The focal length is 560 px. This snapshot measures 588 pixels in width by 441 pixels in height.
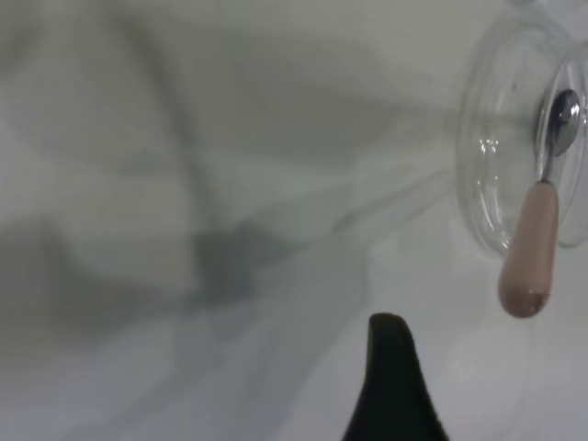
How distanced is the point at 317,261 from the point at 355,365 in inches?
1.69

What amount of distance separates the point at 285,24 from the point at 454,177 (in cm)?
9.5

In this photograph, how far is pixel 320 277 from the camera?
168 millimetres

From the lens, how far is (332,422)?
0.18m

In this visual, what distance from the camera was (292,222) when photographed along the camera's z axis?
15.6cm

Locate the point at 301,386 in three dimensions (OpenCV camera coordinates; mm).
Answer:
(0, 48, 170)

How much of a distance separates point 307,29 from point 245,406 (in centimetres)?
10.3

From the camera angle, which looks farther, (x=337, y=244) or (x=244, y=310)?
(x=337, y=244)

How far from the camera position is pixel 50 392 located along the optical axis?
117mm

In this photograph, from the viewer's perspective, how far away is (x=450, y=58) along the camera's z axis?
196 mm

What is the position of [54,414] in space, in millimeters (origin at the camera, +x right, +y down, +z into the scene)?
(-51, 39, 118)

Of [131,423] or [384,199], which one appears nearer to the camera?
[131,423]

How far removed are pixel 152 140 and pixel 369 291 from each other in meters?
0.09

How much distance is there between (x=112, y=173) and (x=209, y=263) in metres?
0.03

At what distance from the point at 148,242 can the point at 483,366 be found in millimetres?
177

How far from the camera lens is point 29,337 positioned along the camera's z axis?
11.2 cm

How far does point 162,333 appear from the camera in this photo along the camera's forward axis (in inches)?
5.24

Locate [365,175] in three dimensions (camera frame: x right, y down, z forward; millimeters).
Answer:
(20, -16, 175)

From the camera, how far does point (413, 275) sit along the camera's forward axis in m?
0.20

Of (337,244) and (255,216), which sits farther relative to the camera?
(337,244)

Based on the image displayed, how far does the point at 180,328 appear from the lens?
13.6 centimetres

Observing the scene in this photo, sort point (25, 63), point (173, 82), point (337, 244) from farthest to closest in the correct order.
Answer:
1. point (337, 244)
2. point (173, 82)
3. point (25, 63)

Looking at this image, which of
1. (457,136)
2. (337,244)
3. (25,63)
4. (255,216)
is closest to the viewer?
(25,63)
